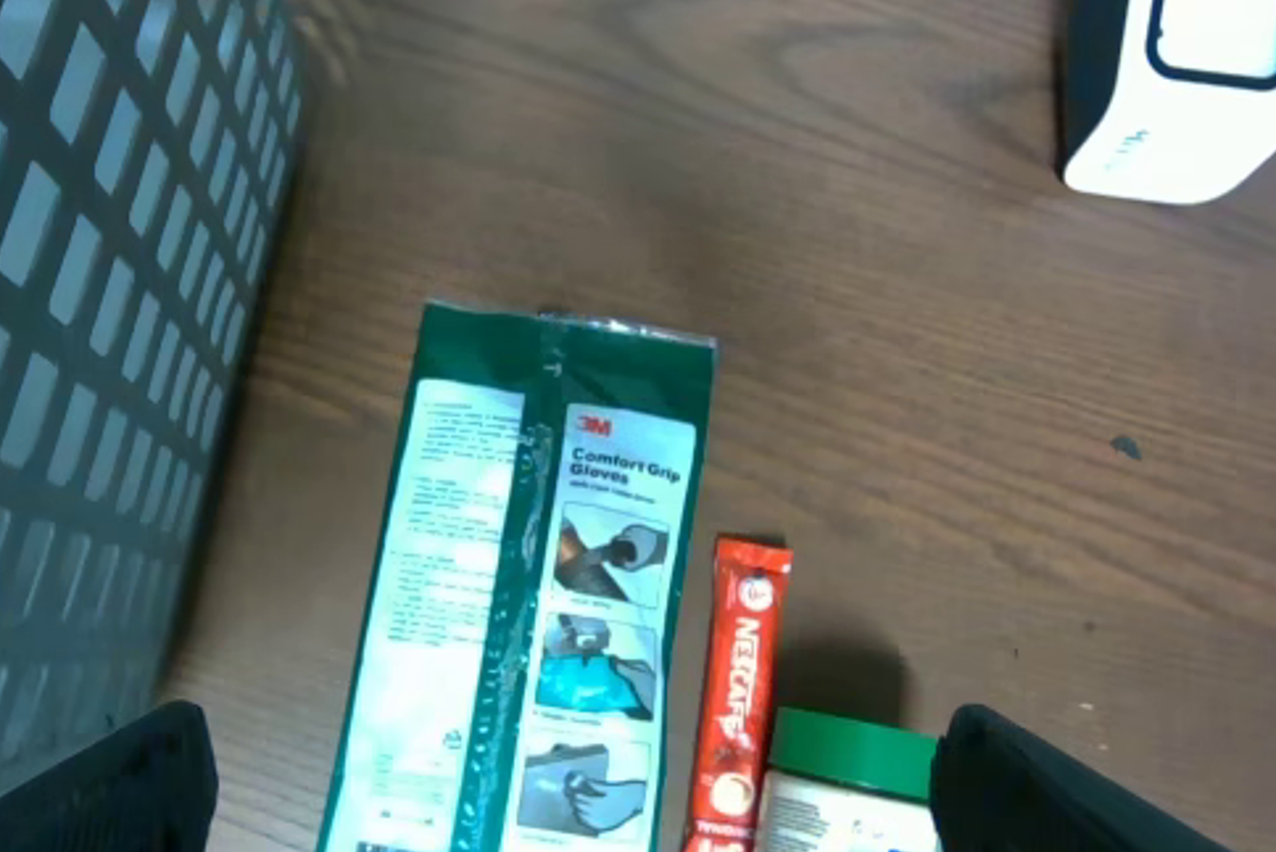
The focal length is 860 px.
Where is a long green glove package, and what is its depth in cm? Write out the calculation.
Location: (494, 795)
Edge pixels: (368, 611), (667, 646)
Span in the image = √((667 − 368)² + (646 − 611)²) = 301 px
True span ≈ 12.8 cm
Depth = focal length × true span ÷ span in the image = 860 × 12.8 ÷ 301 = 36.6 cm
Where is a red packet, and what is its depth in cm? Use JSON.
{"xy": [752, 565], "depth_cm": 38.0}
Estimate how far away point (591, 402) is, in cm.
39.1
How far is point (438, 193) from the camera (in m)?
0.424
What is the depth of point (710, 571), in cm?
38.3
